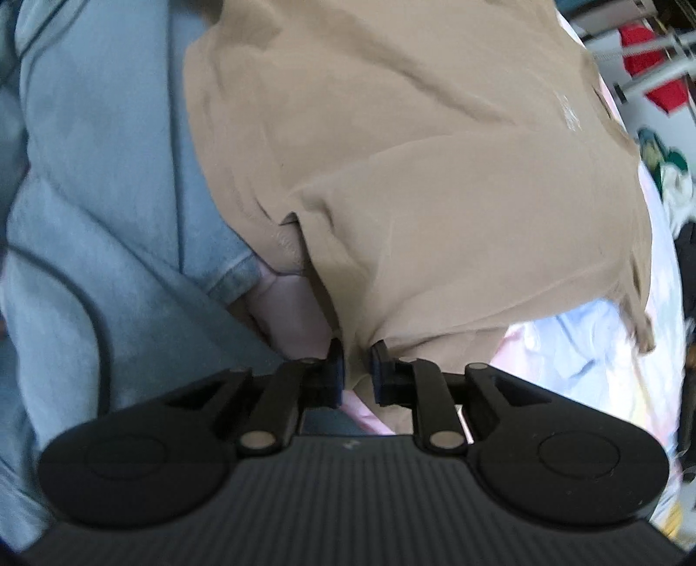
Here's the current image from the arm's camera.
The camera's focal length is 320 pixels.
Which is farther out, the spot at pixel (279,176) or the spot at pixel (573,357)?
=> The spot at pixel (573,357).
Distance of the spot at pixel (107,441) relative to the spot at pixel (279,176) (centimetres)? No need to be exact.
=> 14 centimeters.
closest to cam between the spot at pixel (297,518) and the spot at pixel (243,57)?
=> The spot at pixel (297,518).
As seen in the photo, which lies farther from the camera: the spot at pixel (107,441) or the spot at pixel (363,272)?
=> The spot at pixel (363,272).
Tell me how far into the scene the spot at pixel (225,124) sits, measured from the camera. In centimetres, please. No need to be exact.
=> 17 centimeters.
